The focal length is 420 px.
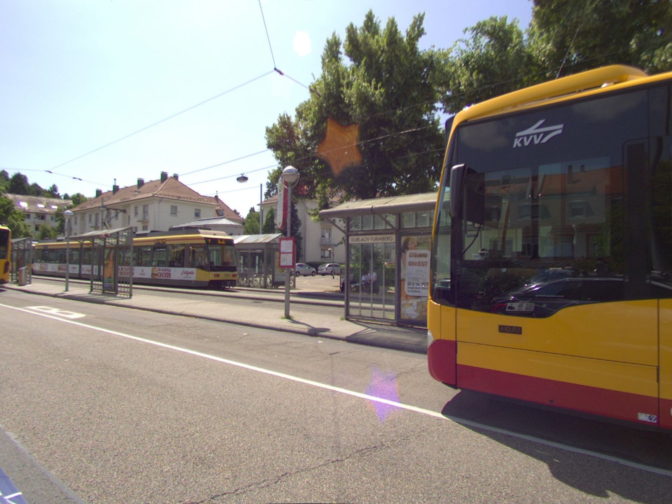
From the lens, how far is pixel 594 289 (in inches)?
134

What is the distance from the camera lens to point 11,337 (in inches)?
291

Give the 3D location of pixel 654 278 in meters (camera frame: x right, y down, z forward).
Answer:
(2.25, 0.18, 3.12)

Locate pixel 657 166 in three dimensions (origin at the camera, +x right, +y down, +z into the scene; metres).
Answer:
(2.32, -0.60, 3.17)

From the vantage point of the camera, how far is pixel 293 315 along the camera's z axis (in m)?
10.3

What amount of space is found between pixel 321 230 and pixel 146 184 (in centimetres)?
3108

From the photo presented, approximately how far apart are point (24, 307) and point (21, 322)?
158 inches

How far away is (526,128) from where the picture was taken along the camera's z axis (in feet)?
12.0

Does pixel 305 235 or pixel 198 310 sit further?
pixel 305 235

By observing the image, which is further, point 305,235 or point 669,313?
point 305,235

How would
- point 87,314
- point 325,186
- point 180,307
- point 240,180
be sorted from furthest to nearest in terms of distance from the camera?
point 325,186, point 240,180, point 180,307, point 87,314

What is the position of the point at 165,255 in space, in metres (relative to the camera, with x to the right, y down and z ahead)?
(-9.67, 0.18, 23.14)

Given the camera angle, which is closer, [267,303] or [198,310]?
[198,310]

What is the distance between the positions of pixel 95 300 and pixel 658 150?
16.3 metres

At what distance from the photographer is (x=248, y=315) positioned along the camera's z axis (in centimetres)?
1039

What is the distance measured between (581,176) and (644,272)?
851 millimetres

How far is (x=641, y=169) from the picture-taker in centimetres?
328

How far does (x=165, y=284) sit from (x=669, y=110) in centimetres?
2407

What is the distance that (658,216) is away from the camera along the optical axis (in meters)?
3.19

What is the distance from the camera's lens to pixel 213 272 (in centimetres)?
2141

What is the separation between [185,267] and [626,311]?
70.4 ft

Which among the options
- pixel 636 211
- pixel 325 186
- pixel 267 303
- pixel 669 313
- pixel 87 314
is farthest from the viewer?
pixel 325 186

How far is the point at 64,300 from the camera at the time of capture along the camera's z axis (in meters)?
15.4
